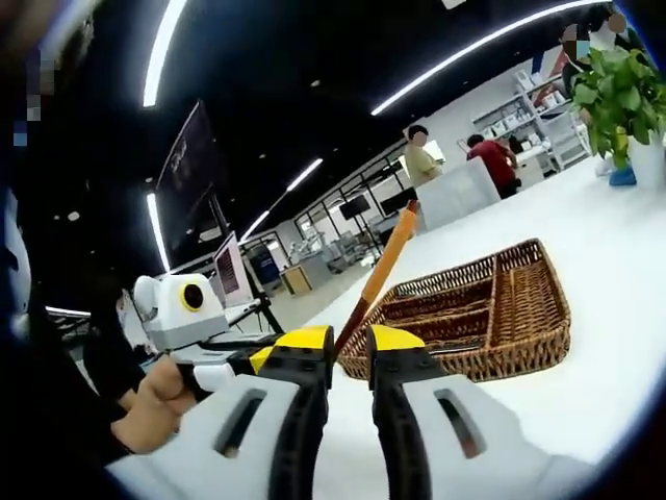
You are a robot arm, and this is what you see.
Operator: How far does the camera sit from the spot at pixel x=517, y=142? Tell me briefly.
Robot: I'd say 304.9 cm.
Operator: What distance is there between the spot at pixel x=414, y=370 and the spot at pixel x=226, y=366? Tell me briefly.
Robot: My estimate is 11.5 cm.
Operator: Does the spot at pixel x=327, y=189 or the spot at pixel x=248, y=296 sit farther from the camera? Tell me briefly.
Robot: The spot at pixel x=327, y=189 is the farther one.
Operator: What's the range from the camera to the spot at pixel x=447, y=154? Tell me briefly.
Robot: Looks like 427.8 cm.
